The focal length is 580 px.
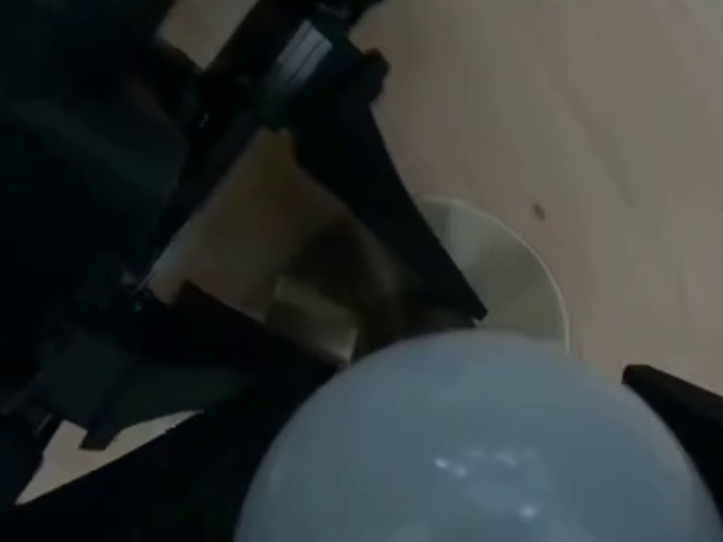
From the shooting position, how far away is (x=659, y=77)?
0.186 m

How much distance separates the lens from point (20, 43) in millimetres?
69

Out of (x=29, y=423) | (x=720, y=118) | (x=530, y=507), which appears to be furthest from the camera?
(x=720, y=118)

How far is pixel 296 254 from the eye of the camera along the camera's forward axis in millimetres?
201

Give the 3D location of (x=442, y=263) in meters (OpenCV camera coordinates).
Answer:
(0.024, -0.002, 0.166)

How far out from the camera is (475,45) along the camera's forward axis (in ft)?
0.619

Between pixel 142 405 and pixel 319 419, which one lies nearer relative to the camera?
pixel 319 419

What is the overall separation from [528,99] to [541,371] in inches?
5.50

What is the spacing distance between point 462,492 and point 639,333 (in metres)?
0.157

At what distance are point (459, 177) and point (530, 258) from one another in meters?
0.037

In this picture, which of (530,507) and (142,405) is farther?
(142,405)

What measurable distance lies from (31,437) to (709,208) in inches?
8.24

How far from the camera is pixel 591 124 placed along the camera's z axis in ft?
0.619

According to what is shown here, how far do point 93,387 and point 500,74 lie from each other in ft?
0.491

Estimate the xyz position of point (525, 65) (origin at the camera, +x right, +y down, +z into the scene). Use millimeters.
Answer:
(54, -68, 188)

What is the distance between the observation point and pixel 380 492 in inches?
2.60

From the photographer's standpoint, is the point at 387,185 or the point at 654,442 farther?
the point at 387,185

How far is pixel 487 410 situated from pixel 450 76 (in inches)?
5.80

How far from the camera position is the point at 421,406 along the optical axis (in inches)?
2.73

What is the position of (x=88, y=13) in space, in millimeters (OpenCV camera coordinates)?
(-32, -30, 71)

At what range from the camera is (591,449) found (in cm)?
6.6

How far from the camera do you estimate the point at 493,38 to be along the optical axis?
0.188m

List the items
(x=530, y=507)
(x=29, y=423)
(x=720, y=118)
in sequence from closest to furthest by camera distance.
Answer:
(x=530, y=507)
(x=29, y=423)
(x=720, y=118)
